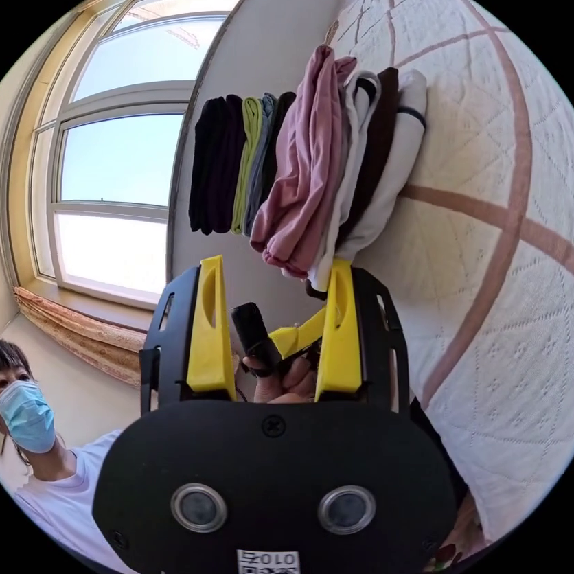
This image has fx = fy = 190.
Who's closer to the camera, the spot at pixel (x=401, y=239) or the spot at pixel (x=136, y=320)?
the spot at pixel (x=401, y=239)
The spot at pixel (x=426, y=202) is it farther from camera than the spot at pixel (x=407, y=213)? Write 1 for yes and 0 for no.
0
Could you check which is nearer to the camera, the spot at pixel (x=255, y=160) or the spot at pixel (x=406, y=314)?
the spot at pixel (x=406, y=314)
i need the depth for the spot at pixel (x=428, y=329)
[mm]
~129 millimetres
